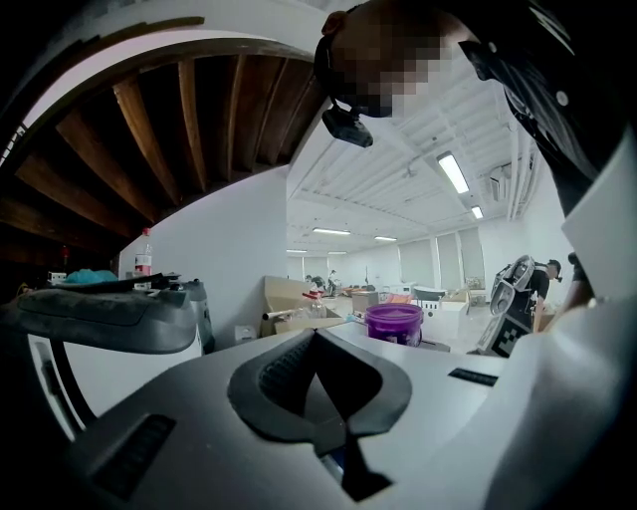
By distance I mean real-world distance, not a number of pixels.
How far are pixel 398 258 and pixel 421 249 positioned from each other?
0.88 metres

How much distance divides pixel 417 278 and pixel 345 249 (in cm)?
284.2

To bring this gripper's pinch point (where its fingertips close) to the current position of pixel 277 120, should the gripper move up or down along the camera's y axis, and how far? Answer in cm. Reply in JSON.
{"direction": "up", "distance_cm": 119.6}

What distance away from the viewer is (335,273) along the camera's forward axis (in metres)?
6.07

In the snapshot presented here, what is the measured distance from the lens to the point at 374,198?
2937 millimetres

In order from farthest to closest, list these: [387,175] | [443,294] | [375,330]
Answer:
[443,294] → [387,175] → [375,330]

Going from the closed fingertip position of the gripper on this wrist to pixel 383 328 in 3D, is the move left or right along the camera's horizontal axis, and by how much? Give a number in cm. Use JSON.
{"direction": "right", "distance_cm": 16.3}

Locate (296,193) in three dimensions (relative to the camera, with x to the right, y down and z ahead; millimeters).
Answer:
(-285, -962, 2232)

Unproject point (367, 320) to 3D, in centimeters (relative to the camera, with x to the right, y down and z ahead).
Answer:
(14.5, 17.7, 37.7)

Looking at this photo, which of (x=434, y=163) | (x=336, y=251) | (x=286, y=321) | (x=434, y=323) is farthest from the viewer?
(x=336, y=251)

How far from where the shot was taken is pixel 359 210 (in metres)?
3.26

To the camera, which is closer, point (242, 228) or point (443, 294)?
point (242, 228)

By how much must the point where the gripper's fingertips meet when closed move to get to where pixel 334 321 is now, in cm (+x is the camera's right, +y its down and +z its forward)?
(13.2, 39.6, 85.7)

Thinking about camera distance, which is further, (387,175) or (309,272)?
(309,272)

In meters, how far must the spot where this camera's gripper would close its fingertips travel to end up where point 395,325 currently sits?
0.30

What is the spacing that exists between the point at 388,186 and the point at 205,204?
282.3 cm

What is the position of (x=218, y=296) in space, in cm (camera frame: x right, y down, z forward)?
(-89.9, 38.6, 124.4)

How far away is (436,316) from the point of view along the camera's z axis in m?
2.41

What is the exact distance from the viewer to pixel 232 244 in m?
1.36

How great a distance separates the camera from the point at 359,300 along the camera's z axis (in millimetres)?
4713

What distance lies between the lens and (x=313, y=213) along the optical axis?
3.53 meters

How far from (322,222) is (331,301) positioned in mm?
3349

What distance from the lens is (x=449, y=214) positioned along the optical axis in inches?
135.25

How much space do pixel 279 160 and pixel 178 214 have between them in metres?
1.25

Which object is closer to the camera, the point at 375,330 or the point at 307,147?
the point at 375,330

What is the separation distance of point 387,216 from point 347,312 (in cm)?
329.4

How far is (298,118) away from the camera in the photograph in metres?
1.10
